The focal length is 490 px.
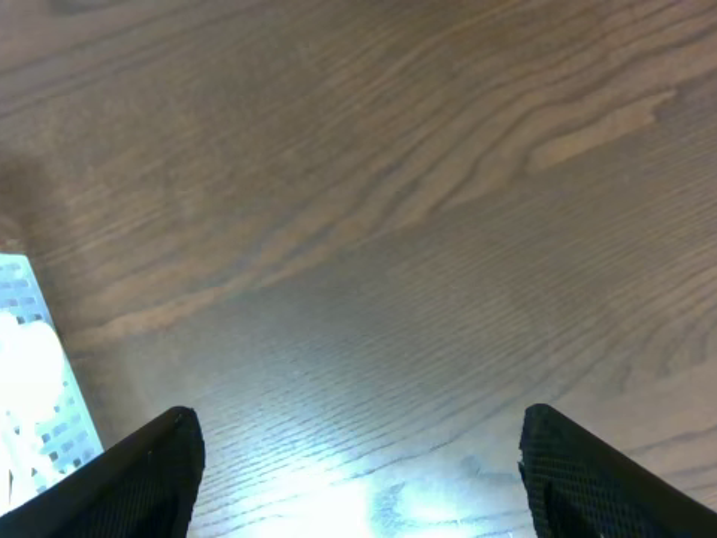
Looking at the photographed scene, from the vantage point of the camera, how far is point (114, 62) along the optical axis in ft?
1.184

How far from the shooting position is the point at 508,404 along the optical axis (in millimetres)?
367

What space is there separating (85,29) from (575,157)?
38.0 centimetres

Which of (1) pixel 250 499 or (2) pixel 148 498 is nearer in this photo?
(2) pixel 148 498

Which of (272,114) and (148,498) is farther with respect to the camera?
(272,114)

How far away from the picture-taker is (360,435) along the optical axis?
371 millimetres

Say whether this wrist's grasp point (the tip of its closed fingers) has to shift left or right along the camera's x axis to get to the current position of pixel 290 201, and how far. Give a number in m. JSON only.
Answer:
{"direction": "left", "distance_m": 0.050}

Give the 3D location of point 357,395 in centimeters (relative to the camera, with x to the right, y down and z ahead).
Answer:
(-0.1, 9.6, 36.9)

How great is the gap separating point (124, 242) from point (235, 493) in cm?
21.2

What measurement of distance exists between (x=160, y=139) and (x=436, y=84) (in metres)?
0.211

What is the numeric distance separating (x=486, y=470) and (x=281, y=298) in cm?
20.3

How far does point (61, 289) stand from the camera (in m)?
0.370

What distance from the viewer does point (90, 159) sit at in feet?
1.197

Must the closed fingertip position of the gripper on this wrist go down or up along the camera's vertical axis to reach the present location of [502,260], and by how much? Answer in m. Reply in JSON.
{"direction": "up", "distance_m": 0.041}

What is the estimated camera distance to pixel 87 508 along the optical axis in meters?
0.060

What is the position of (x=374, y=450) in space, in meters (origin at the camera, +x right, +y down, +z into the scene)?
(0.012, 0.139, 0.371)

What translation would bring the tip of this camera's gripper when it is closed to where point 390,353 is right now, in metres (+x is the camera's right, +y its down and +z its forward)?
(0.026, 0.029, 0.272)

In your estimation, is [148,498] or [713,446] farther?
[713,446]

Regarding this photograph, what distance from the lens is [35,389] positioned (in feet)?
1.092

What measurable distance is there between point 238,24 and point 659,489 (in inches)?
15.16

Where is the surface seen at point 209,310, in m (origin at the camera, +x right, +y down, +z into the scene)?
(-0.113, 0.031, 0.368)

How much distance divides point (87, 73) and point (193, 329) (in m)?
0.210

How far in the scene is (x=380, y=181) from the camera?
0.362 metres

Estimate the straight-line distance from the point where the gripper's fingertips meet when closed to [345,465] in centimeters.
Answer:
30.1

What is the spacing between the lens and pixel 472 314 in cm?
36.5
